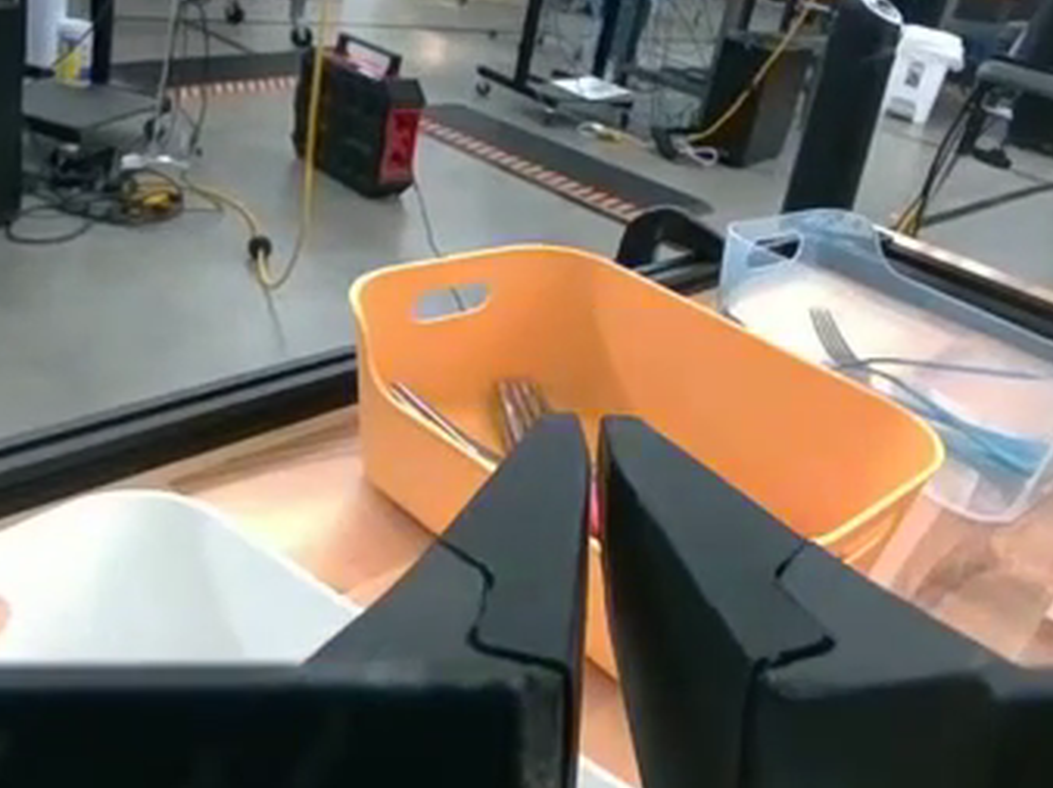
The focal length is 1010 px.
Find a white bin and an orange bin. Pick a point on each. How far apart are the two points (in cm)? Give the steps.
White bin: pixel (933, 48), depth ≈ 563.4 cm
Orange bin: pixel (577, 328), depth ≈ 46.8 cm
Difference in the image plane ≈ 272.9 cm
Depth difference = 563.4 − 46.8 = 516.6 cm
Total distance = √(difference in the image plane² + depth difference²) = √(272.9² + 516.6²) = 584.3 cm
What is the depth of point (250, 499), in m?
0.38
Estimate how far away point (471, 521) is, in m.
0.08
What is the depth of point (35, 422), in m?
1.84
